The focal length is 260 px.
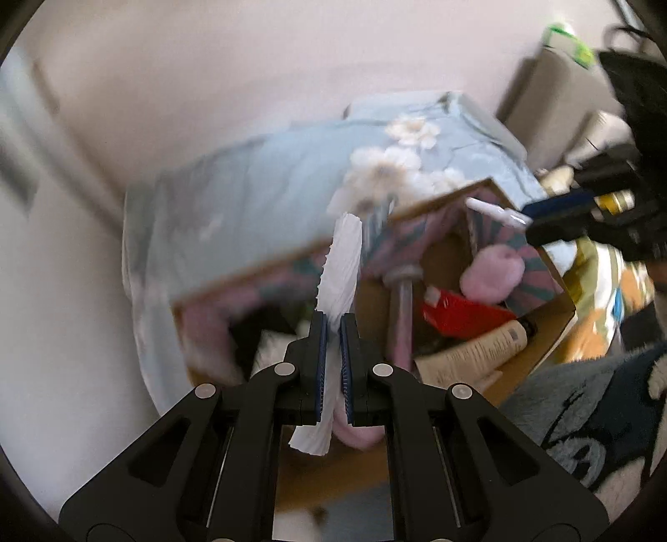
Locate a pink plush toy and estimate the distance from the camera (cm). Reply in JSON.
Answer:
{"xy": [494, 272], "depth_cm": 19.1}

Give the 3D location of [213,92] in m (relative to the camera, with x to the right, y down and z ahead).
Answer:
(-0.156, -0.241, 0.245)

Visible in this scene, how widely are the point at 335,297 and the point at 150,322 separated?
0.26 m

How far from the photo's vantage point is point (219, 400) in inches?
2.64

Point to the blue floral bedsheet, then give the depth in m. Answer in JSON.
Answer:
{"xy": [250, 196], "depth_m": 0.336}

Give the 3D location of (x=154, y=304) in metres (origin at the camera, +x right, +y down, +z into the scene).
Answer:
(-0.220, 0.036, 0.260)

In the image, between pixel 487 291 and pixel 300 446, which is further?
pixel 487 291

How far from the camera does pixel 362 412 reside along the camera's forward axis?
68 mm

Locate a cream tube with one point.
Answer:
[479, 354]

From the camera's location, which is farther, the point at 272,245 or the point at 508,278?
the point at 272,245

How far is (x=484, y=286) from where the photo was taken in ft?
0.65

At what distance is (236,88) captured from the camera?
255mm

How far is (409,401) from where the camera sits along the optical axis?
6.5cm

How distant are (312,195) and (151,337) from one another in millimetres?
288

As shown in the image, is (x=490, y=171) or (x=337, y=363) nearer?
(x=337, y=363)

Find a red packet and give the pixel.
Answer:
[462,314]

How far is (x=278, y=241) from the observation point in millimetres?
315

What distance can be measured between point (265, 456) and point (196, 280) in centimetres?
27.9

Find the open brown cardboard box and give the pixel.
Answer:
(542, 349)

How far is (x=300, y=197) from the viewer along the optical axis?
345 millimetres

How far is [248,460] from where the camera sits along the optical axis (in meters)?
0.04

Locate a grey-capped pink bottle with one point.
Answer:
(402, 308)
